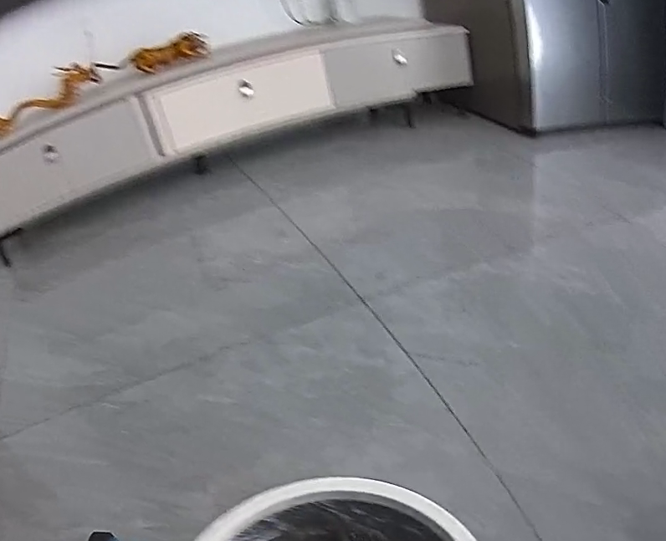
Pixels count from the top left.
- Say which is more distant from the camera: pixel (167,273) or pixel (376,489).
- pixel (167,273)
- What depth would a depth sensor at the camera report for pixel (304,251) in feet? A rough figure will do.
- roughly 4 ft
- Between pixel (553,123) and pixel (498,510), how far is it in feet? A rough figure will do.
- roughly 5 ft
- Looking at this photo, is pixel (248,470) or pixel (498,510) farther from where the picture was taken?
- pixel (248,470)
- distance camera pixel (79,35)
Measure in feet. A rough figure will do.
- roughly 5 ft
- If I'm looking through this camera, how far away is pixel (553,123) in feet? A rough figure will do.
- roughly 6 ft
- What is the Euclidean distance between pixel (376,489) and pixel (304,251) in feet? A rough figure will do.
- roughly 3 ft
